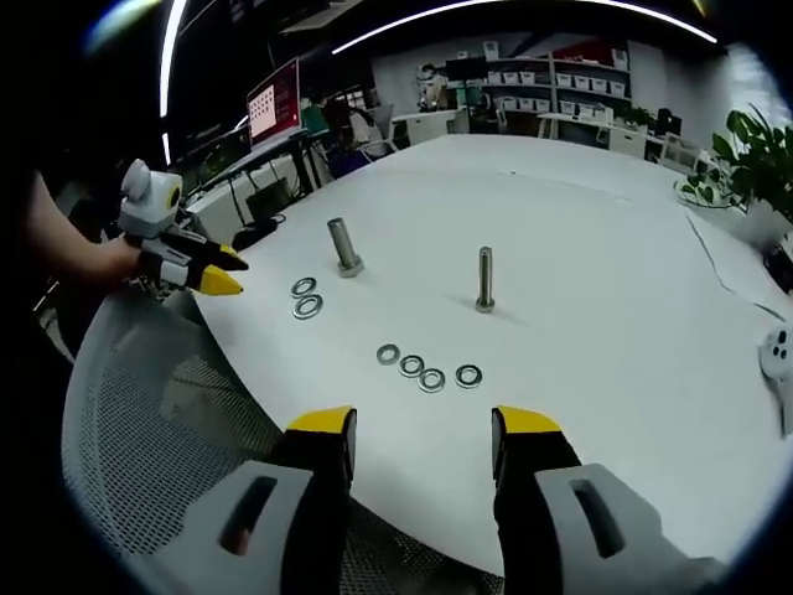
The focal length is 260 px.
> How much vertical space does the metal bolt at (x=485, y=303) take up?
About 0.060 m
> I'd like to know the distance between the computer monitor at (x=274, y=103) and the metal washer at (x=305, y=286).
About 0.745 m
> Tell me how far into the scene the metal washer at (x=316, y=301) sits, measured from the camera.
About 0.281 m
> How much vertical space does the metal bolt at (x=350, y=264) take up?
About 0.066 m
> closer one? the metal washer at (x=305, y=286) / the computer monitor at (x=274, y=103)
The metal washer
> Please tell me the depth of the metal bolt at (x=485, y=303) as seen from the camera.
About 0.226 m
